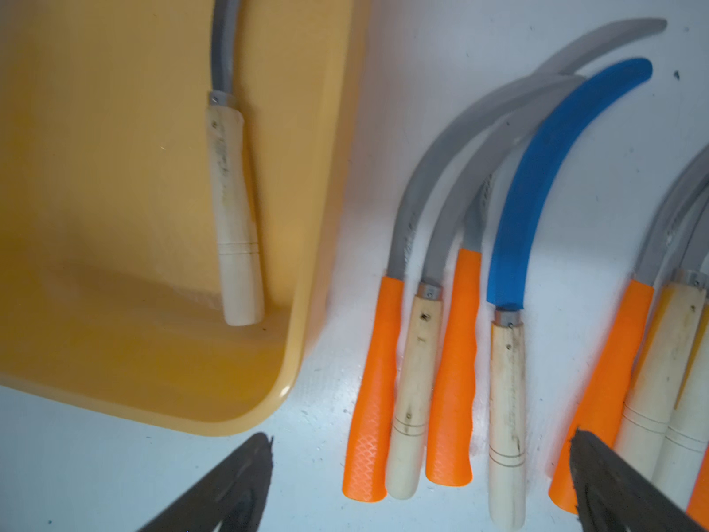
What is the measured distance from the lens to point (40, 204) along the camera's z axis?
0.801 feet

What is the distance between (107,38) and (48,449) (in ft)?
0.988

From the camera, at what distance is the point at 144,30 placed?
213mm

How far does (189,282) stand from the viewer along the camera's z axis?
0.224m

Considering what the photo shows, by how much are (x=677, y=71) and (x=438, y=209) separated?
0.151m

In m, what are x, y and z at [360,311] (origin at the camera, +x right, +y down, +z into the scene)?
(0.006, 0.030, 0.205)

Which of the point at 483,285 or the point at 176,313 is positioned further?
the point at 176,313

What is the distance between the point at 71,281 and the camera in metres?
0.248

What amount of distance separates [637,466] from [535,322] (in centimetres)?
9.5

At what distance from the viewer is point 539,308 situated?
179 mm

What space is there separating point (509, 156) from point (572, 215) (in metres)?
0.052

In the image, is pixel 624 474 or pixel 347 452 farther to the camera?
pixel 347 452

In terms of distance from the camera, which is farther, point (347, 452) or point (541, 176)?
point (347, 452)

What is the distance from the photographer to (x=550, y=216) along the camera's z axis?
0.566ft

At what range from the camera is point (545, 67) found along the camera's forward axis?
0.546 ft

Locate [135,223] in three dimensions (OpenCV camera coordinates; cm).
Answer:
(-15.0, -2.8, 22.9)

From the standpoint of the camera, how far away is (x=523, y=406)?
170 mm

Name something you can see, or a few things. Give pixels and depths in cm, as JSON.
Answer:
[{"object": "blue blade", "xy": [536, 185], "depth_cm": 16.5}]
